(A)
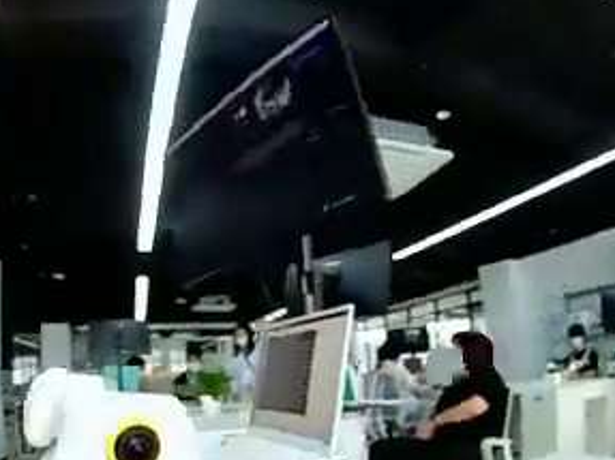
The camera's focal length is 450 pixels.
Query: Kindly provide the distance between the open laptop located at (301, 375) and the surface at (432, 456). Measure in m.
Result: 1.68
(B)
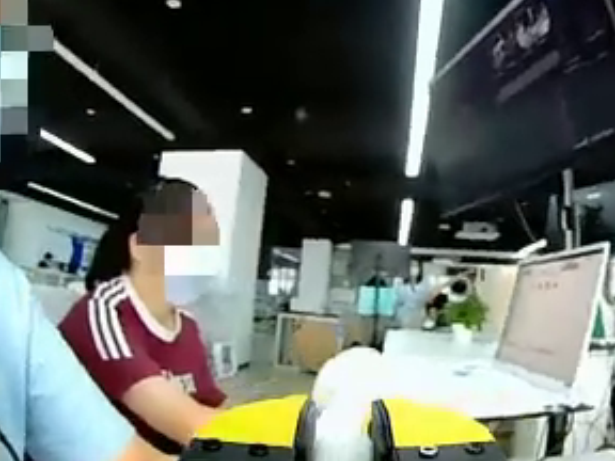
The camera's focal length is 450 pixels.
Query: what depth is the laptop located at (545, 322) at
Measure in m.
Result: 0.70
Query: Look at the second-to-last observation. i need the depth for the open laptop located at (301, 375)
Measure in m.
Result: 0.78
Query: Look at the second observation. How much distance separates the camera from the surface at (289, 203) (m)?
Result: 6.08
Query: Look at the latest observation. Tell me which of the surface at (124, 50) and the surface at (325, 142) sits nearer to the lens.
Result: surface at (124, 50)
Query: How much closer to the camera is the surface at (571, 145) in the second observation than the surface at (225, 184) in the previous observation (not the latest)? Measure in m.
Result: 0.31
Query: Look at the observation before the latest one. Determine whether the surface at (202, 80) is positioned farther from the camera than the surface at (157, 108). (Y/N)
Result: Y
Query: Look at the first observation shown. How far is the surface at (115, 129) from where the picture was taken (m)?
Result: 3.13
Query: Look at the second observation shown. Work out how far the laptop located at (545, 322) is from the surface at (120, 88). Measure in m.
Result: 4.36
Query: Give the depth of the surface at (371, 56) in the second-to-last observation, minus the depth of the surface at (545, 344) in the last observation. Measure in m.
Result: 2.14
